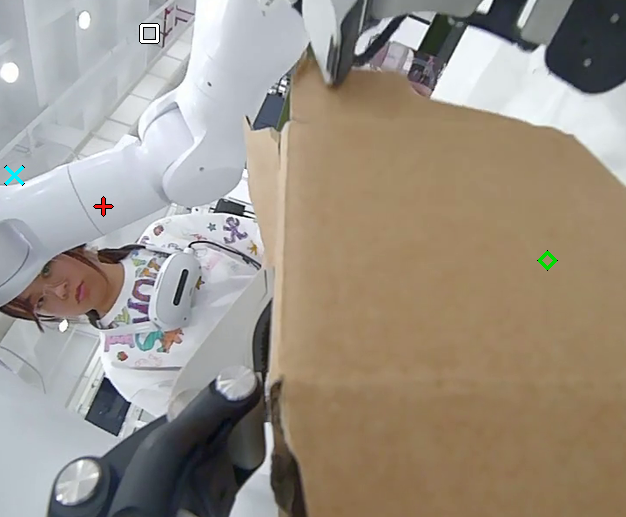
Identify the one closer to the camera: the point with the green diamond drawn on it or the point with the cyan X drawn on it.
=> The point with the green diamond drawn on it.
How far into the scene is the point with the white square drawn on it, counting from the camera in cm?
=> 526.8 cm.
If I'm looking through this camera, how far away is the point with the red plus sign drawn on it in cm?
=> 46.0 cm.
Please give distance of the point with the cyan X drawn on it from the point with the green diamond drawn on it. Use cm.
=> 534.9 cm.
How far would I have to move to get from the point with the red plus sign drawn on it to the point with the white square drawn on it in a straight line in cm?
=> 593.1 cm.
